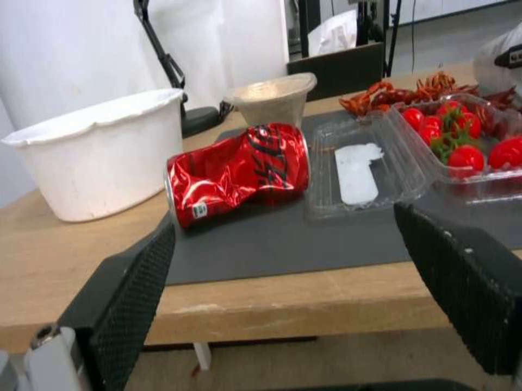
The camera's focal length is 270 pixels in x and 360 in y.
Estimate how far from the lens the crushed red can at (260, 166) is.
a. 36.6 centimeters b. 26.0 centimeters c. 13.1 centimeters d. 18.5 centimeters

b.

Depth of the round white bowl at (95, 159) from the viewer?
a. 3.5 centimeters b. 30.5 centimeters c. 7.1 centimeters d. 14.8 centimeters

b.

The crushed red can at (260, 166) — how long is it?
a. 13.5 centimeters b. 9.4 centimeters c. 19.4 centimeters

a.

